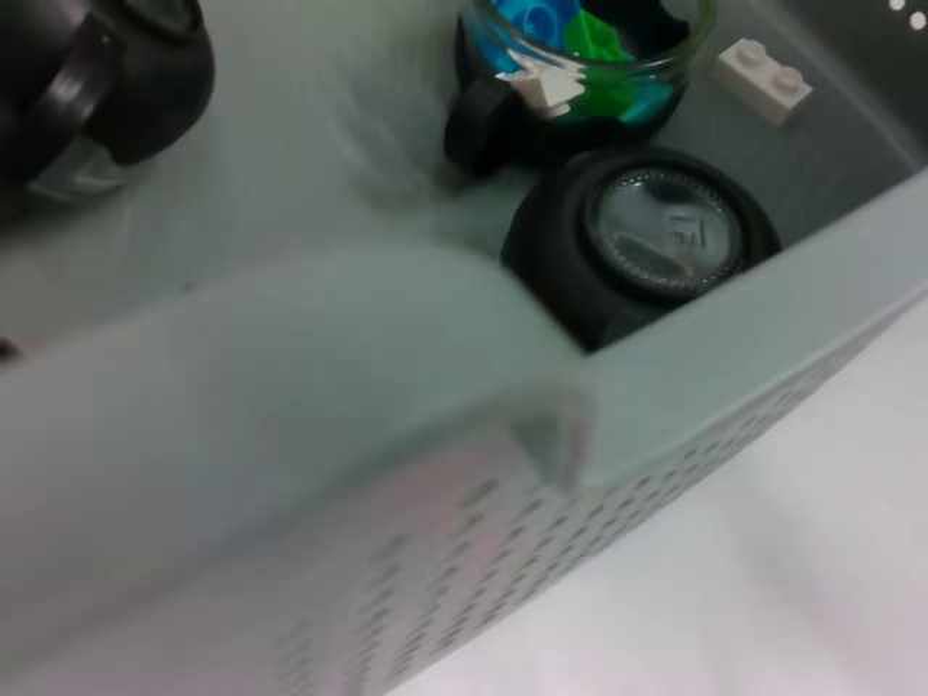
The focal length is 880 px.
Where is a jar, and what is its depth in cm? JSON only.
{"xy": [587, 52], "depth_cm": 26.7}
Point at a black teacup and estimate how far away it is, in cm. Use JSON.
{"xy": [638, 239], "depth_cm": 21.7}
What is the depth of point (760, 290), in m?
0.081
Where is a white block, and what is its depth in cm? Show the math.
Pixel: (763, 77)
Edge pixels: (725, 51), (798, 108)
Apparent size = sqrt((798 - 725)^2 + (108 - 51)^2) = 93 px
True size: about 3.2 cm
Depth = focal length * true size / apparent size = 880 * 3.2 / 93 = 30.3 cm
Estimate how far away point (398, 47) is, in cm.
30.0
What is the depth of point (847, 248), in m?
0.084
